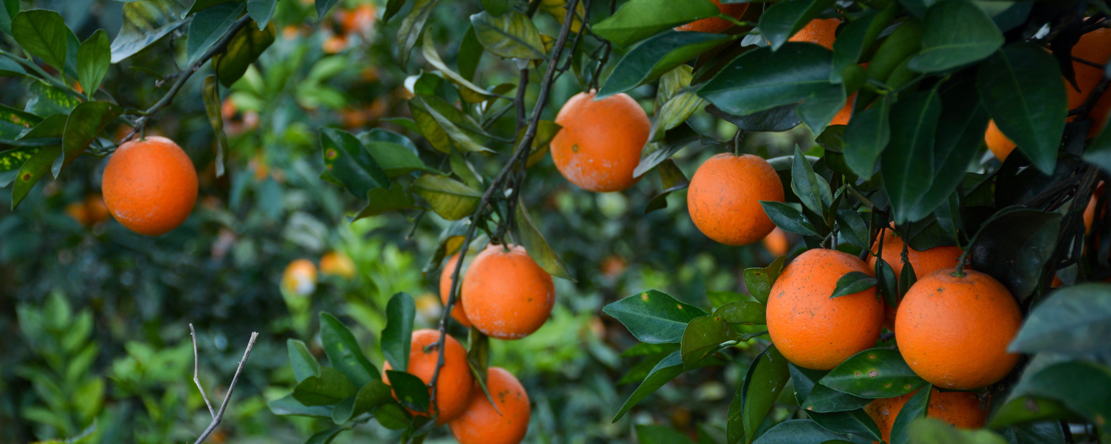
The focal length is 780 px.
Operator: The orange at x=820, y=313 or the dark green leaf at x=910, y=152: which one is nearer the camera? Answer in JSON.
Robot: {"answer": "dark green leaf"}
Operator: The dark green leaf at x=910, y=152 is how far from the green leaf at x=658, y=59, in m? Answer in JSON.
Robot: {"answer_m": 0.148}
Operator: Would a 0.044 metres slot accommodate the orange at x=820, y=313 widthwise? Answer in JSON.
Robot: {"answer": false}
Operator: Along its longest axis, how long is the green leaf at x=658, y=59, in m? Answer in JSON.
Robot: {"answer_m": 0.087}
